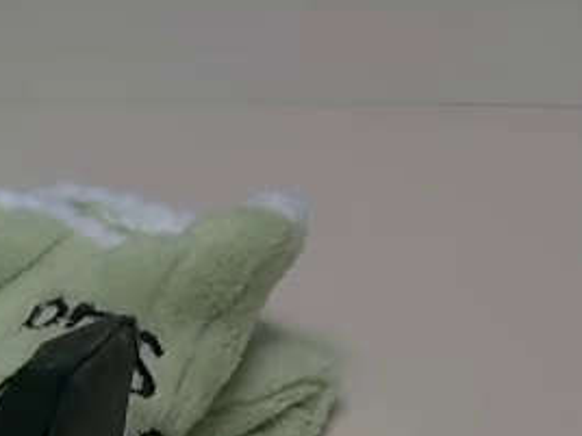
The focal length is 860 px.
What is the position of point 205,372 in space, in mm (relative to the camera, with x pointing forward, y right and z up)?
(164, -16, -30)

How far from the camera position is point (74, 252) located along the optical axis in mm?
185

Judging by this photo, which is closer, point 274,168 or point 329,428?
point 329,428

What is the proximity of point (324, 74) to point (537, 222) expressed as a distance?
0.158 meters

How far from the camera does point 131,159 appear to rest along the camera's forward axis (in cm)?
34.6

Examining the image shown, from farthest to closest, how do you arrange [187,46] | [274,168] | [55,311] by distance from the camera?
[187,46] → [274,168] → [55,311]

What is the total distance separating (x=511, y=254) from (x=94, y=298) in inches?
6.16

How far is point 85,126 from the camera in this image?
37.4 centimetres

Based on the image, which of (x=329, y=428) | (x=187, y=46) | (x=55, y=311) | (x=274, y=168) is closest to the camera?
(x=55, y=311)

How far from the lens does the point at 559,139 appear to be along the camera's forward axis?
348 millimetres

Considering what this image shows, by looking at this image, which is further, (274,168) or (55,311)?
(274,168)

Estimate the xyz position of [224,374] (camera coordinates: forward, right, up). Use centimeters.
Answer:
(16.9, -1.3, -3.2)

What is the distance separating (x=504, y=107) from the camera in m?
0.377

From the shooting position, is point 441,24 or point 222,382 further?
point 441,24

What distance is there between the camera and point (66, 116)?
0.384 meters

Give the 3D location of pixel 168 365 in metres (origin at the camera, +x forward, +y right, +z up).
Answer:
(0.160, -0.023, -0.028)

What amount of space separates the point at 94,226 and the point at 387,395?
8.8 cm

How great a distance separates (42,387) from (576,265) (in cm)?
21.3

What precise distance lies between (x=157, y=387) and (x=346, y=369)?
0.085m

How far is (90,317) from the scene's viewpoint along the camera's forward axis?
162mm

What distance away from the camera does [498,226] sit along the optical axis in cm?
29.2

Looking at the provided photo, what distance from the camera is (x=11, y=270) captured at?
0.616ft

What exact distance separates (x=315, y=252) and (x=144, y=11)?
0.915 feet
